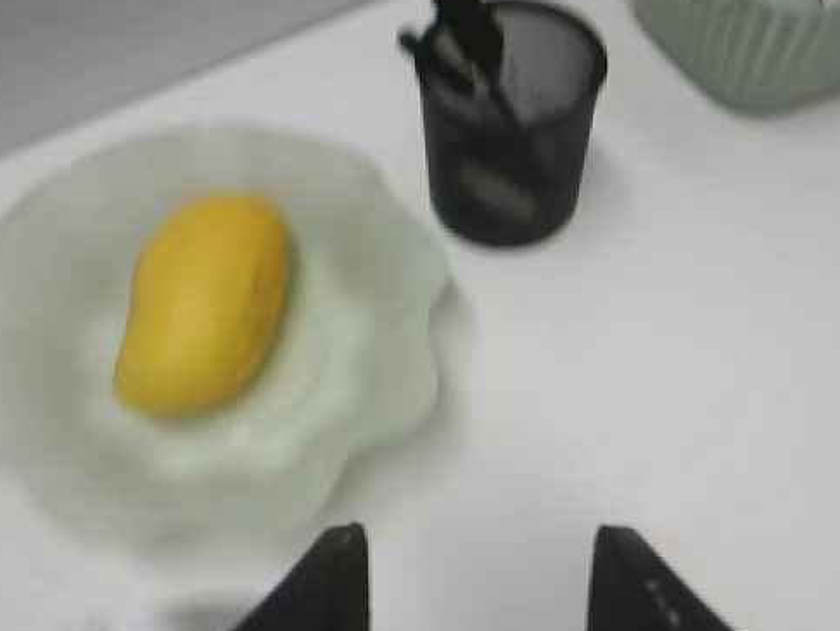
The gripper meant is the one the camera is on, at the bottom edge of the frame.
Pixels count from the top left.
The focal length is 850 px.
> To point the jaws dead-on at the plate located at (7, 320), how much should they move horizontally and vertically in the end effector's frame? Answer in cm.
19.9cm to the left; 4.1cm down.
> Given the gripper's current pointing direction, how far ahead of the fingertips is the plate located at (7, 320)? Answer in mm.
251mm.
